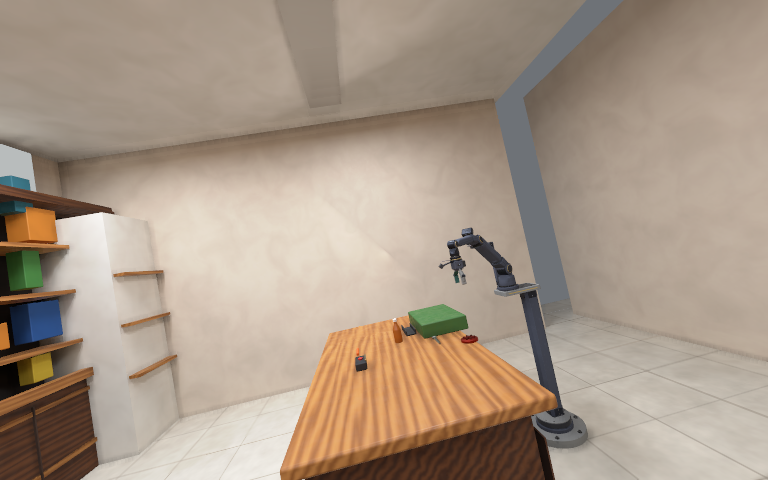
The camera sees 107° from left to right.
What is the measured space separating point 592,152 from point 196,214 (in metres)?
4.783

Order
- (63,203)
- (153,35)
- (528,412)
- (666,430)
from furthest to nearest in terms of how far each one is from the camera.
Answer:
(63,203)
(153,35)
(666,430)
(528,412)

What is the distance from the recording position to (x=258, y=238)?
3.551 metres

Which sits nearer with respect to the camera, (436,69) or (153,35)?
(153,35)

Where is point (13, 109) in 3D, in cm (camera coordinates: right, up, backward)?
(-314.4, 110.7, -243.4)

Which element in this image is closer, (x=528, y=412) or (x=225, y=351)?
(x=528, y=412)

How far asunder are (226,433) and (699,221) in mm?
4704

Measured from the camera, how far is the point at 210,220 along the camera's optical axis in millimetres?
3511

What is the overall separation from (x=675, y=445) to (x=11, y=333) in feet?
16.381

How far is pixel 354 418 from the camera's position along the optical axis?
1.062 metres

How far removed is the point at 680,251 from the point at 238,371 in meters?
4.771

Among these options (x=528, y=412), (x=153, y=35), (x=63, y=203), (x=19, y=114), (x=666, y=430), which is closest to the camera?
(x=528, y=412)

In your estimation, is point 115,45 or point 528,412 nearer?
point 528,412

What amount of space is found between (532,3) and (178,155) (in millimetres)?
4054

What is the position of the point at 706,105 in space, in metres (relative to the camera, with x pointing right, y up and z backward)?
(2.552, 1.065, -2.270)

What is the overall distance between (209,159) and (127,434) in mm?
2973

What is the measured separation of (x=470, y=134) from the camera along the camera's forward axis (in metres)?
3.919

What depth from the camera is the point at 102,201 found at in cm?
340.7

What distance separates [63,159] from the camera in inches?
131.87

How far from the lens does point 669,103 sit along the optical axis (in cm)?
251.2

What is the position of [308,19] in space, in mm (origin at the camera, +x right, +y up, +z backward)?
(-551, 1608, -2092)

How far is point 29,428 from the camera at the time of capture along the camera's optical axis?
220.8cm

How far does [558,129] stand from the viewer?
12.434ft
